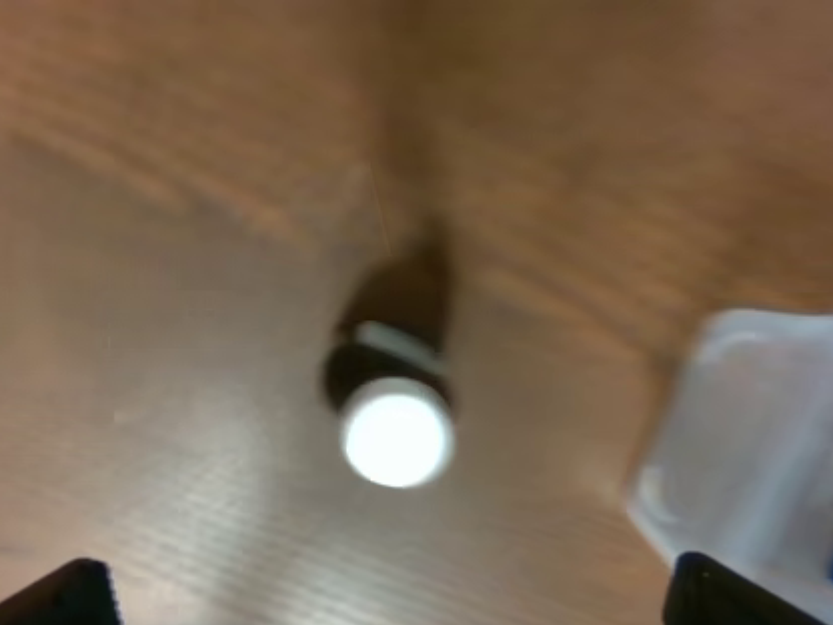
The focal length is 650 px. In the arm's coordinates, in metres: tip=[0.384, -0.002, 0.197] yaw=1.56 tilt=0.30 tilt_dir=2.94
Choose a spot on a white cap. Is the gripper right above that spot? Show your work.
White cap: pixel (395, 433)
Where the gripper would land: (352, 422)
Error right in the picture ~ 0.013 m
Error up in the picture ~ -0.003 m
Picture right, in the arm's axes = (cos(yaw), sin(yaw)) = (cos(1.56), sin(1.56)) = (0.011, 1.000)
Picture up, in the arm's axes = (-sin(yaw), cos(yaw)) = (-1.000, 0.011)
Move = error right * picture right + error up * picture up = 0.013 * (0.011, 1.000) + (-0.003) * (-1.000, 0.011) = (0.003, 0.013) m
Goal = tip + move = (0.384, -0.002) + (0.003, 0.013) = (0.387, 0.011) m
Length of the move = sqrt(0.003**2 + 0.013**2) = 0.013 m
Lined up (within 0.02 m)? 0.013 < 0.02, so yes
